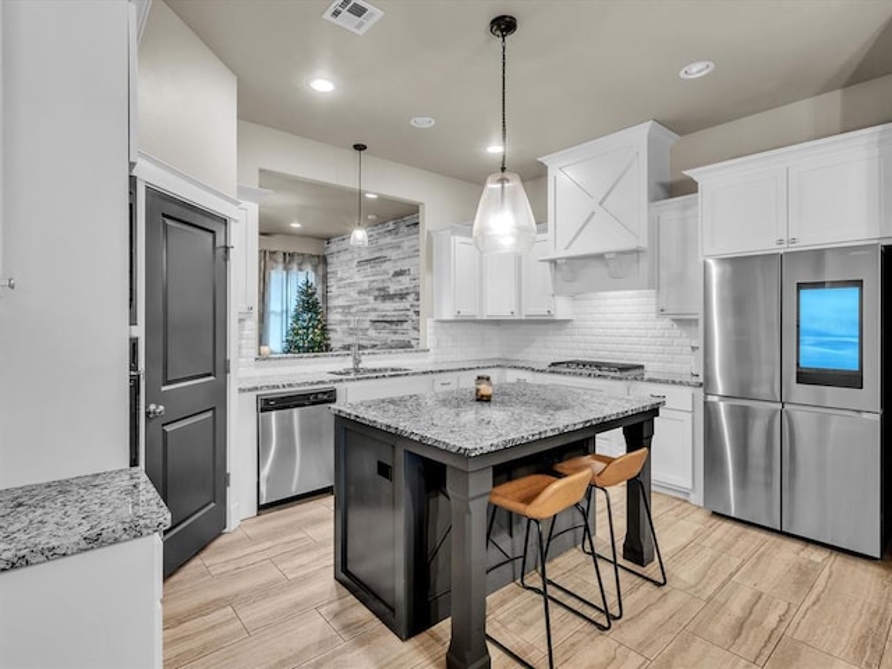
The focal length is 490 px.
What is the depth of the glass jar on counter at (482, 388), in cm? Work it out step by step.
Edge pixels: (483, 374), (483, 402)
Actual size ≈ 15.1 cm
Apparent size = 402 - 374 = 28 px
Distance = focal length * actual size / apparent size = 490 * 15.1 / 28 = 264.2 cm
